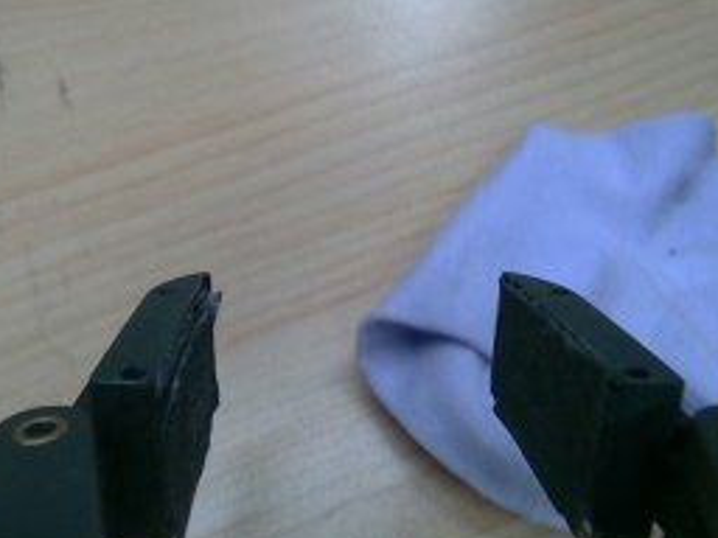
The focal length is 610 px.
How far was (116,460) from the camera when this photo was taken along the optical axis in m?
0.069

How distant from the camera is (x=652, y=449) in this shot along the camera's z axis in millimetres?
76

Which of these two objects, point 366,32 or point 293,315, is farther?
point 366,32

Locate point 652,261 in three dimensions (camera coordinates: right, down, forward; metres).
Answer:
(0.079, -0.002, 0.175)

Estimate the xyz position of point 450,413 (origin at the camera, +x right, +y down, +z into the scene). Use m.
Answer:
(0.020, 0.033, 0.140)

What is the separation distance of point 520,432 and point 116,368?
0.200 ft

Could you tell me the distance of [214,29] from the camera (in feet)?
0.737

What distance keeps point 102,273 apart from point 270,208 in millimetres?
52

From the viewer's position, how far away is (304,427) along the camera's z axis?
0.147 m

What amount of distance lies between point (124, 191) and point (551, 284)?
5.28 inches

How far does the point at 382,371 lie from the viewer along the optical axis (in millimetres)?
146

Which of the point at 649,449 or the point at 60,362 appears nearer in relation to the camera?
the point at 649,449

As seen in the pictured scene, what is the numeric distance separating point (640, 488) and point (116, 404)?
0.210 ft

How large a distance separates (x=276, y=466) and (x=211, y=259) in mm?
62

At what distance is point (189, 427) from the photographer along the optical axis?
8.2 cm

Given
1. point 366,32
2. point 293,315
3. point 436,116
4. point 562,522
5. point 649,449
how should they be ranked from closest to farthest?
point 649,449 → point 562,522 → point 293,315 → point 436,116 → point 366,32

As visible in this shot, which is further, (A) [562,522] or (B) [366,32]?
(B) [366,32]

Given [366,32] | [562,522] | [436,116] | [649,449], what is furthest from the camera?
[366,32]

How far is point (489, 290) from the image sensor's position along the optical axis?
151 mm

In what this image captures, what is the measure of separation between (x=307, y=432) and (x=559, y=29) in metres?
0.177

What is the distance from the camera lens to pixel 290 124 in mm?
201

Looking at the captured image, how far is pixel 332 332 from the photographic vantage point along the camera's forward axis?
0.530 ft

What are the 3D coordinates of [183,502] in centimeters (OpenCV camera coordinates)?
(-2.4, 3.2, 7.9)
